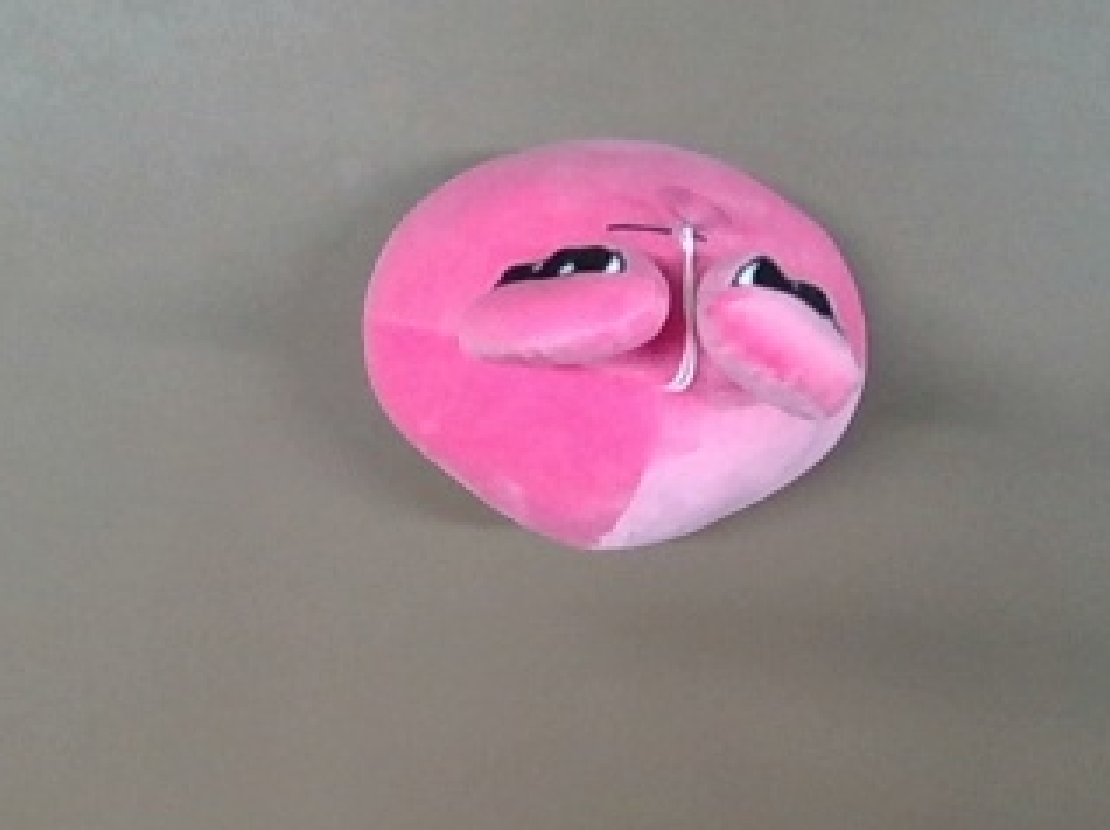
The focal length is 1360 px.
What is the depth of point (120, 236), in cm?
57.4
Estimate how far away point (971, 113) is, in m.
0.54
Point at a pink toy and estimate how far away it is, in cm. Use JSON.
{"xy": [618, 337], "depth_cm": 39.0}
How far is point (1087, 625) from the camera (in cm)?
59.5
